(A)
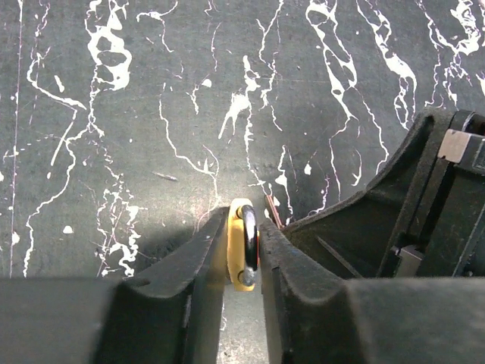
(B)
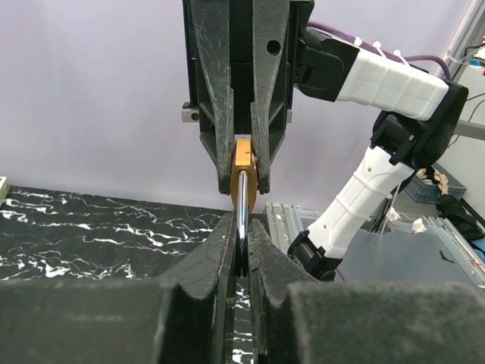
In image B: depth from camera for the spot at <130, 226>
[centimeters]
72.9 cm
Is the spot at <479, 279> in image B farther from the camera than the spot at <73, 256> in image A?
Yes
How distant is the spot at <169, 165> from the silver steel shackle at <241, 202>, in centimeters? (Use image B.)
67.0 cm
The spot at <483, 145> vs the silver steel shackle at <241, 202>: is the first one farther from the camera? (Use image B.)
Yes
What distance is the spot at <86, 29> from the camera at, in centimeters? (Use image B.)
62.1 cm
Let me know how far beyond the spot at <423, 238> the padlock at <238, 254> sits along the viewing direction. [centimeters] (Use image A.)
4.1 cm
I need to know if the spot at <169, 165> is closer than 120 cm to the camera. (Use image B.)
Yes
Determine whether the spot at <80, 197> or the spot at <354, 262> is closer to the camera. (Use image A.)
The spot at <354, 262>
